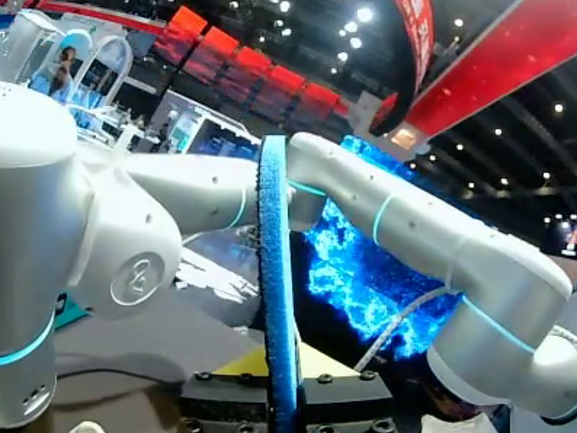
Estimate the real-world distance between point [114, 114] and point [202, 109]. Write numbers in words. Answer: Seven feet.
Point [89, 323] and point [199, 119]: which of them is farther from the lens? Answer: Point [199, 119].
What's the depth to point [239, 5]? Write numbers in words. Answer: Eighteen feet.
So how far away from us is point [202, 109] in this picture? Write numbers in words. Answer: Twenty-one feet.
